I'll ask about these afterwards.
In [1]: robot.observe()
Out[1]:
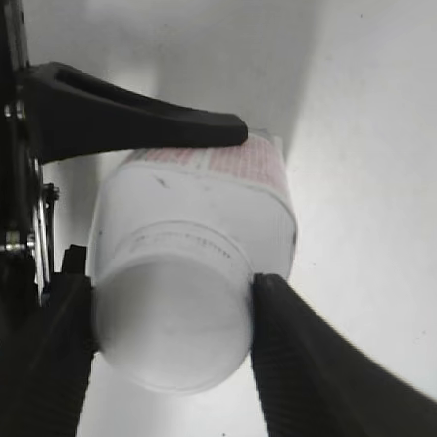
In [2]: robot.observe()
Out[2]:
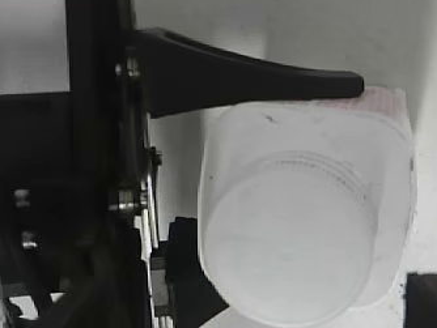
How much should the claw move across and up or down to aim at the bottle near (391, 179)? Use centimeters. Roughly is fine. Right: 3 centimetres, up: 1 centimetre.
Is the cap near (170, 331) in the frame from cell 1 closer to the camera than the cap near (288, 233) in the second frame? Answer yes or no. Yes.
